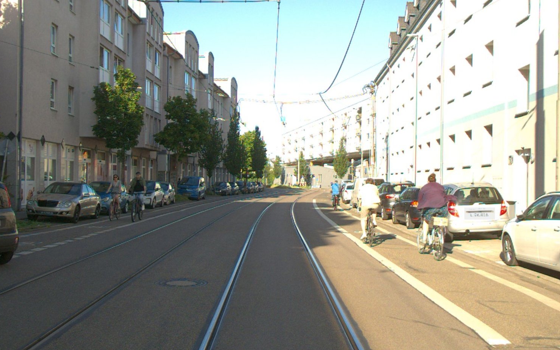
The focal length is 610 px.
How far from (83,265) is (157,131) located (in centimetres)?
4037

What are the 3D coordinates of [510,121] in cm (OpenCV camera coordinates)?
(832, -185, 2229)

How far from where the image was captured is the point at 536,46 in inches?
792

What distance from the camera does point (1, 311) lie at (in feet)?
23.2

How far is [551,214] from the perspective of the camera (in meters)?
10.8

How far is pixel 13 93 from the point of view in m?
26.7

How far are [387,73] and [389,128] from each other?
17.2 ft

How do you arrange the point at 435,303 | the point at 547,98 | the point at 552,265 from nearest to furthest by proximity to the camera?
the point at 435,303
the point at 552,265
the point at 547,98

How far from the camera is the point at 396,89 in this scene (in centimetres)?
4723

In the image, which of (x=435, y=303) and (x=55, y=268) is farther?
(x=55, y=268)

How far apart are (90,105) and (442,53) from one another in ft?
63.9

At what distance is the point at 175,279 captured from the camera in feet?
31.0

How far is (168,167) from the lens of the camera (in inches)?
2434

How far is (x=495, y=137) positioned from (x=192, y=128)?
91.7 feet

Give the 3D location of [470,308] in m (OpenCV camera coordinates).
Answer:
(2.42, 1.61, 7.80)

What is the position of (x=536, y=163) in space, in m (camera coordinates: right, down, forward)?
(8.30, -0.34, 19.99)

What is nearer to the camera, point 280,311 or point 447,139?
point 280,311

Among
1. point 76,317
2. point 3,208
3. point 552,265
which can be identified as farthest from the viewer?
point 552,265

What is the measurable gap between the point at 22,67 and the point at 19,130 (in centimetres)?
267

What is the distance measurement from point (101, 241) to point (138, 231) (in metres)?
3.34

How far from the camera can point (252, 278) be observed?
953 cm

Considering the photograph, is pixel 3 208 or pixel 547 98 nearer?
pixel 3 208

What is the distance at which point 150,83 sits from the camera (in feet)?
159
